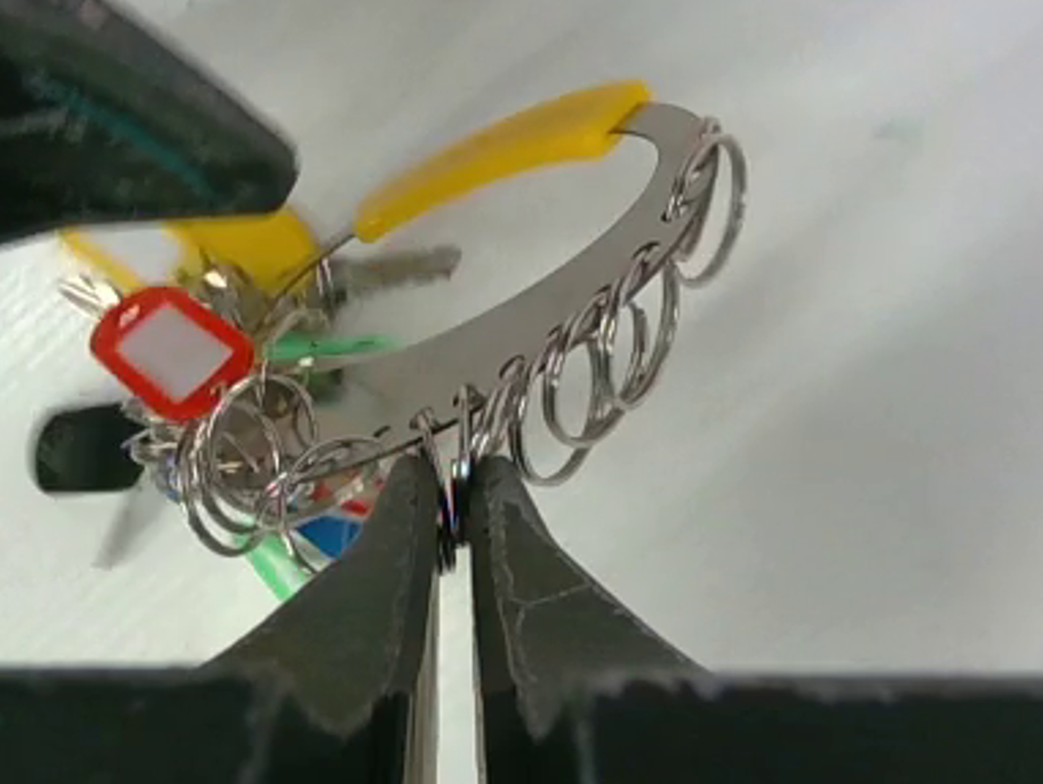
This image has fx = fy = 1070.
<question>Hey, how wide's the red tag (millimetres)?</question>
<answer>21mm.</answer>
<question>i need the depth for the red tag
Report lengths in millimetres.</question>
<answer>201mm.</answer>
